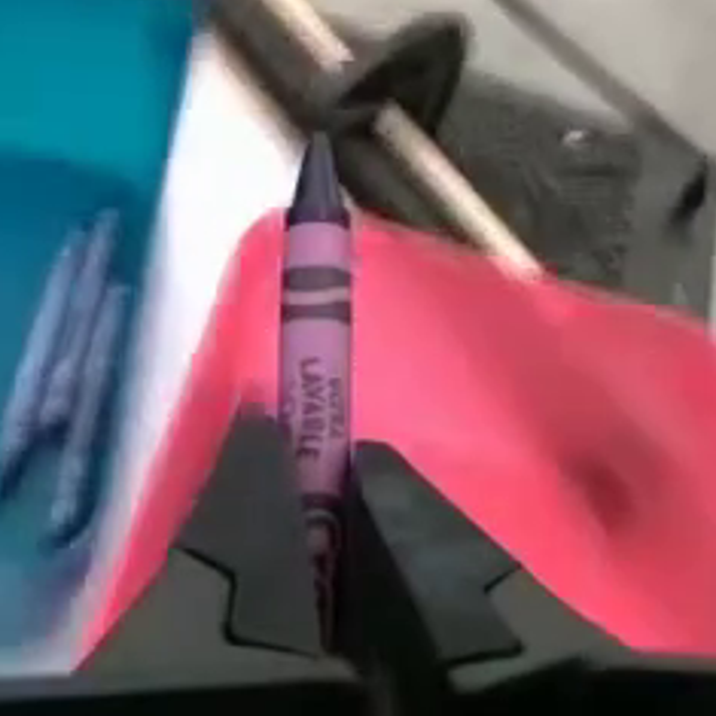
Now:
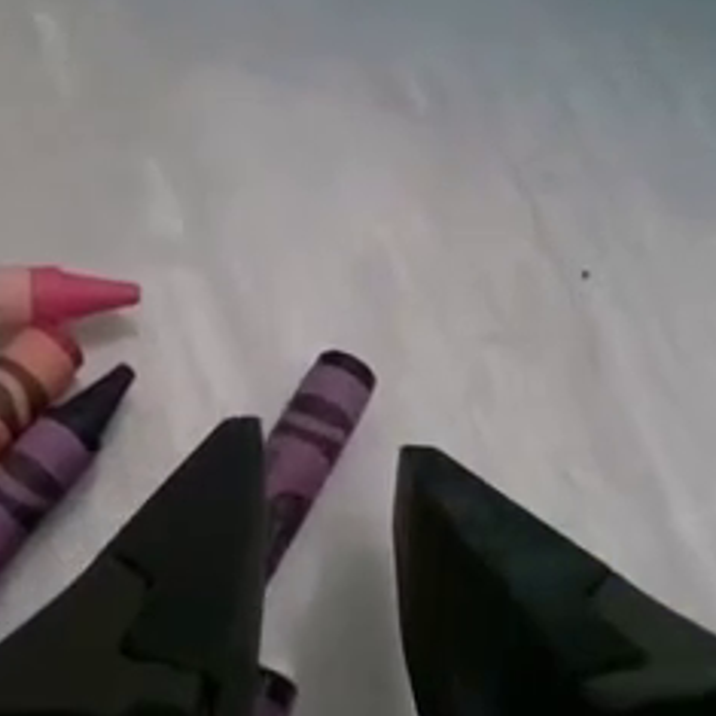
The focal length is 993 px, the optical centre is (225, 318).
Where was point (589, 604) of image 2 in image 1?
on the gripper
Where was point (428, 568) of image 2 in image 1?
on the gripper
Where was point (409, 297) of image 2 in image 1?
out of view
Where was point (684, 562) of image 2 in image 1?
out of view
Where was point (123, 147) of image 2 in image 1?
out of view
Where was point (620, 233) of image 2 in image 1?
out of view
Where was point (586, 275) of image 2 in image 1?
out of view
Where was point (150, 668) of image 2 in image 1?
on the gripper
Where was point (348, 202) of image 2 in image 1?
out of view
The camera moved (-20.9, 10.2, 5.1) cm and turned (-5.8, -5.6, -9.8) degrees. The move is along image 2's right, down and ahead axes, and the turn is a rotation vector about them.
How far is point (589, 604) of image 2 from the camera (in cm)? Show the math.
Match in image 1: it moves with the camera, so can't triangulate
Depth by eye ≈ 6.9 cm
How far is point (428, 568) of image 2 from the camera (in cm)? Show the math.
Match in image 1: it moves with the camera, so can't triangulate
Depth by eye ≈ 9.0 cm
